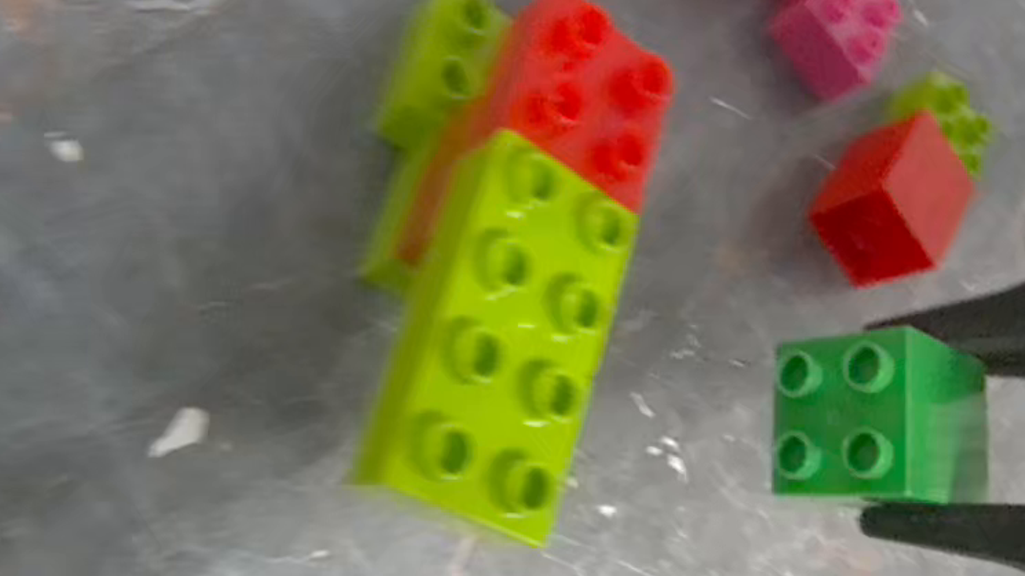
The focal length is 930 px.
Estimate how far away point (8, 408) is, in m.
0.165
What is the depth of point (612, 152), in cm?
17.7
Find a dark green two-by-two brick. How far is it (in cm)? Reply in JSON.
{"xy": [832, 411], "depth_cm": 19.2}
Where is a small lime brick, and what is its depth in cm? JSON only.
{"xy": [949, 112], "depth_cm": 31.9}
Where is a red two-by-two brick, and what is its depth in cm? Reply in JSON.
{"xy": [591, 98], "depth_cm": 18.0}
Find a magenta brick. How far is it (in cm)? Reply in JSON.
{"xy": [832, 22], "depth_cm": 29.0}
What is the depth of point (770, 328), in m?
0.284
